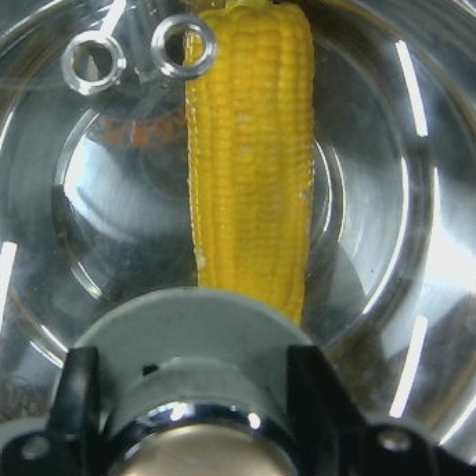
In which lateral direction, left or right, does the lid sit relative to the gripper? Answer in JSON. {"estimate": "left"}
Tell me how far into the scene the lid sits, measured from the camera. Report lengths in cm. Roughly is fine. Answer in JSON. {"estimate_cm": 27}
